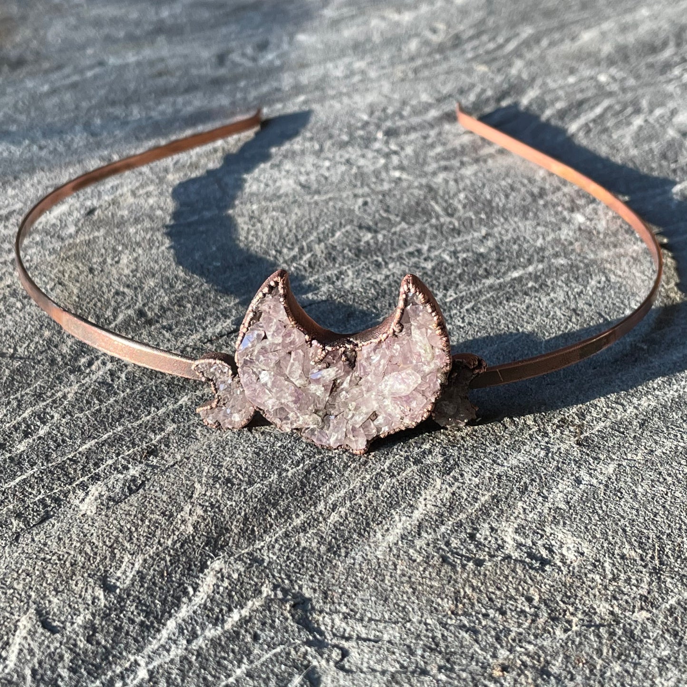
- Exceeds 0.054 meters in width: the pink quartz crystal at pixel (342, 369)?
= no
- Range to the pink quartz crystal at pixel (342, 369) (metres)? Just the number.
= 0.243
